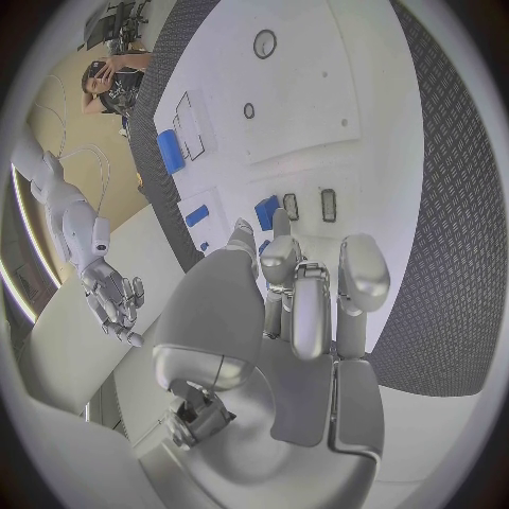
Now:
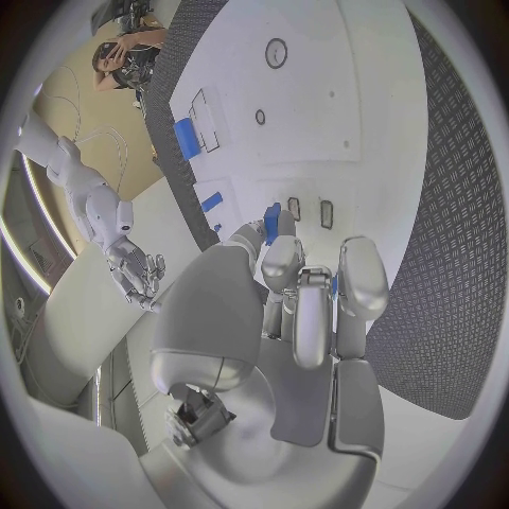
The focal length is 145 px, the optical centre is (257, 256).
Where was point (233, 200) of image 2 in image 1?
[221, 212]
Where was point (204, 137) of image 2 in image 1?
[188, 145]
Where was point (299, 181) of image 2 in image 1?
[295, 174]
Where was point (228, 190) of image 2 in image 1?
[215, 201]
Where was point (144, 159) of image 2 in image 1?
[130, 188]
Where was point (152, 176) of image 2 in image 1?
[137, 204]
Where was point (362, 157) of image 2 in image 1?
[361, 135]
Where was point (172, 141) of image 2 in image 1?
[156, 160]
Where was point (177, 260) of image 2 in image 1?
[164, 290]
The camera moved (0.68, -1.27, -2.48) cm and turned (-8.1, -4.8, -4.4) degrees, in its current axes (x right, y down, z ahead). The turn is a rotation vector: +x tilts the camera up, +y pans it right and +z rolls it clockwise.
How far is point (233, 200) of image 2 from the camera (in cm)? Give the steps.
Same point in image 1: (221, 212)
Lens distortion: too large to triangulate
Estimated depth ≈ 22.7 cm
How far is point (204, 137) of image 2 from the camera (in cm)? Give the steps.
Same point in image 1: (188, 145)
Lens distortion: too large to triangulate
Estimated depth ≈ 17.5 cm
